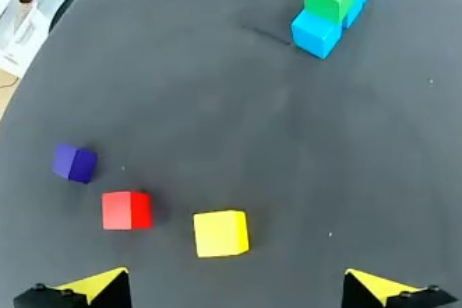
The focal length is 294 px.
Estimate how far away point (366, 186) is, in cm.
20.0
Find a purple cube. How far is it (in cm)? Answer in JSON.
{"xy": [71, 161], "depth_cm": 24.2}
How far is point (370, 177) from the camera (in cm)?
20.0
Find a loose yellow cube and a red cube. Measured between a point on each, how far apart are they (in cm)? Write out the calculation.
Loose yellow cube: at (221, 234), depth ≈ 19.2 cm
Red cube: at (124, 210), depth ≈ 21.6 cm
Difference in the image plane ≈ 7.7 cm
Depth difference = 21.6 - 19.2 = 2.4 cm
Distance = √(difference in the image plane² + depth difference²) = √(7.7² + 2.4²) = 8.1 cm
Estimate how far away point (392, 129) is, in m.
0.200
